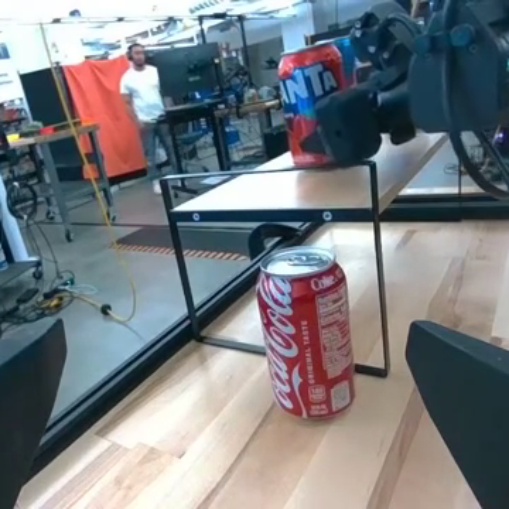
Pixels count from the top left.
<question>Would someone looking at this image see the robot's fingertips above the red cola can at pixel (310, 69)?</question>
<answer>no</answer>
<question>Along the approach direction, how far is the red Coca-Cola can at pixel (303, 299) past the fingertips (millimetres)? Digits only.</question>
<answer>185</answer>
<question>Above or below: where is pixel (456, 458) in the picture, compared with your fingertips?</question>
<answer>below</answer>
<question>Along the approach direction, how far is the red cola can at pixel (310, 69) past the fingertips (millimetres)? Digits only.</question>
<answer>382</answer>
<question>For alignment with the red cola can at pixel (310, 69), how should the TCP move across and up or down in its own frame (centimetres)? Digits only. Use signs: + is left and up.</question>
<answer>(-9.9, 7.7)</answer>
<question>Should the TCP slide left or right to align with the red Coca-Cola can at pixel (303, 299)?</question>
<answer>right</answer>
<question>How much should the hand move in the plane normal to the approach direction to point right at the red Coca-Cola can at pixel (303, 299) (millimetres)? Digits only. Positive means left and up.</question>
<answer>(-61, -75)</answer>
